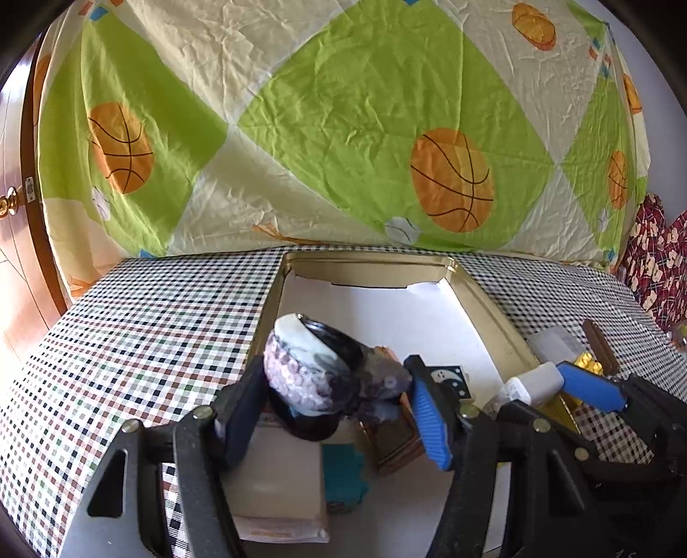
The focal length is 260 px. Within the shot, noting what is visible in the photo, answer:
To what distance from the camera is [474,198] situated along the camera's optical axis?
0.349 meters

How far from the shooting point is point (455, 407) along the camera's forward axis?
7.8 centimetres

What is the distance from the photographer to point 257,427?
94 mm

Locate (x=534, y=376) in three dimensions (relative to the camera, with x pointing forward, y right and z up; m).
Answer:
(0.112, 0.113, -0.047)

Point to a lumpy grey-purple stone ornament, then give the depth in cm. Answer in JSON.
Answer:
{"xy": [309, 365], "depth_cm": 8.7}

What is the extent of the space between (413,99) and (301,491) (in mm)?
400

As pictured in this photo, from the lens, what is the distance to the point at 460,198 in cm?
34.8

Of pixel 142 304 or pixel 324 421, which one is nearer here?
pixel 324 421

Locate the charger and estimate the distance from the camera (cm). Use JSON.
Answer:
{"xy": [533, 383], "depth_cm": 10.6}

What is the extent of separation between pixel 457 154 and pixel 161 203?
445 mm

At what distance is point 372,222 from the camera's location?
1.265 ft

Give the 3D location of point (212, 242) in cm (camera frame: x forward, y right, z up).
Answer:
(37.0, -19.0, 7.8)

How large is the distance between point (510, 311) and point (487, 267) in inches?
5.09

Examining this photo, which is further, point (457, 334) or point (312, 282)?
point (312, 282)

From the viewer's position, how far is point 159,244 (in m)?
0.340

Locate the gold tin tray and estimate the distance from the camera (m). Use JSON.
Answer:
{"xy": [485, 310], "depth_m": 0.218}

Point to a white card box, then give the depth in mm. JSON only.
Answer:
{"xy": [274, 485], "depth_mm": 71}

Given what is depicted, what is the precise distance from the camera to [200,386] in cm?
18.1

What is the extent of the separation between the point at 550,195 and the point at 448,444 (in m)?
0.521

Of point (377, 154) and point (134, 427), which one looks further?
point (377, 154)

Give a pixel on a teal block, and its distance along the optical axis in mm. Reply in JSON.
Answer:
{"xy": [343, 471], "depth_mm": 103}

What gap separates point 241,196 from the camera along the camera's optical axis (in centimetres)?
34.5
